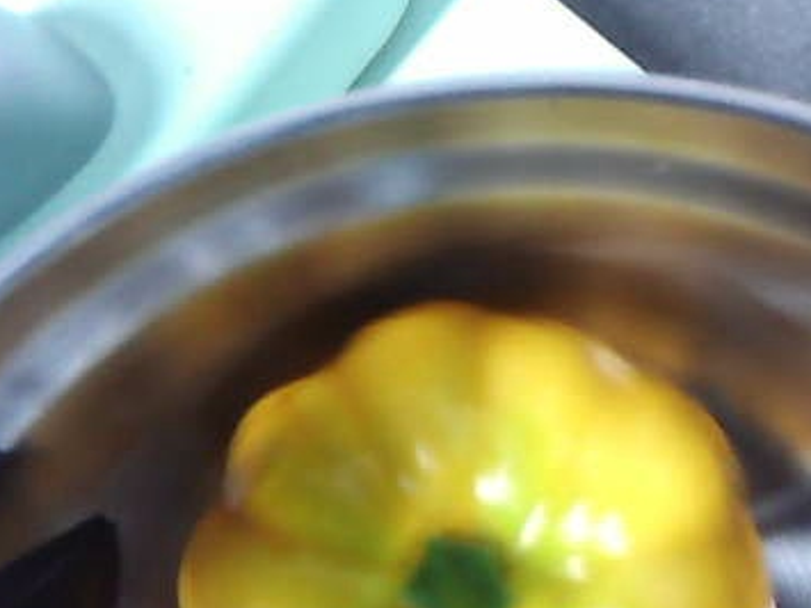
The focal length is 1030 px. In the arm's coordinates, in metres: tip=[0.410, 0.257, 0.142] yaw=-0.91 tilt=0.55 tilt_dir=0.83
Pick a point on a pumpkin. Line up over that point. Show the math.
Pumpkin: at (476, 586)
Where the gripper would land: (478, 548)
Gap right in the picture ≈ 0.000 m
Gap up in the picture ≈ -0.004 m
Picture right, in the arm's axes = (cos(yaw), sin(yaw)) = (cos(-0.91), sin(-0.91)) = (0.614, -0.790)
Picture up, in the arm's axes = (-sin(yaw), cos(yaw)) = (0.790, 0.614)
Move = gap right · picture right + gap up · picture up = 0.000 · (0.614, -0.790) + (-0.004) · (0.790, 0.614) = (-0.003, -0.002) m
New position = tip + move = (0.410, 0.257) + (-0.003, -0.002) = (0.407, 0.255) m
Length of the move = √((-0.003)² + (-0.002)²) = 0.004 m
Lined up before moving (within 0.02 m)? 0.004 < 0.02, so yes
